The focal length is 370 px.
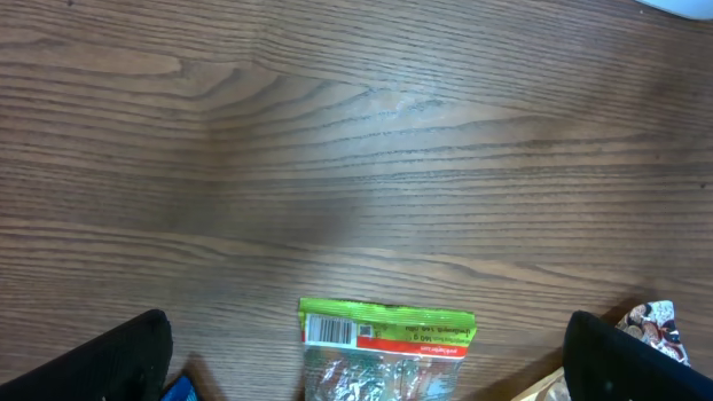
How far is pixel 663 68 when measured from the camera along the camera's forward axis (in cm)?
29.1

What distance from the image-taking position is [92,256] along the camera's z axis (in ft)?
0.88

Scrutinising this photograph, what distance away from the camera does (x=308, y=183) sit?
276 mm

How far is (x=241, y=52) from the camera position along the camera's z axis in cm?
25.6

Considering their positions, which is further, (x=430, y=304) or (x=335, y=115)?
(x=430, y=304)

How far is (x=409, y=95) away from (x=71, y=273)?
0.28m

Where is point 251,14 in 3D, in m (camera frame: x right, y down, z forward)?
(-0.071, -0.127, 0.253)

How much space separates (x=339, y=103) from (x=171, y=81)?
11.6 cm

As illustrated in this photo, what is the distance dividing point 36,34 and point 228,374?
0.27 metres

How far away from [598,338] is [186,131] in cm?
26.2

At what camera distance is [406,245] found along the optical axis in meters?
0.29

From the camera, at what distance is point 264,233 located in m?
0.28

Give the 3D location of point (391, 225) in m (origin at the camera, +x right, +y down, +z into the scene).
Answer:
(0.027, 0.019, 0.288)

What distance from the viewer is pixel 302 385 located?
0.30 m

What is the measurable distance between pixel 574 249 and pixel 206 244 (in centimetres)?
29.6

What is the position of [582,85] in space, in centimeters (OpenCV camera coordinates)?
(17.7, -9.0, 28.7)

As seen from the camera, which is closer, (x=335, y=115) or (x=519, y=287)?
(x=335, y=115)

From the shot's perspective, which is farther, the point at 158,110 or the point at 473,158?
the point at 473,158

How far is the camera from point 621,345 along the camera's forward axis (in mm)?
71

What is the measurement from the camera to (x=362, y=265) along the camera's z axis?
29.1cm

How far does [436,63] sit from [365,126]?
7.0 centimetres
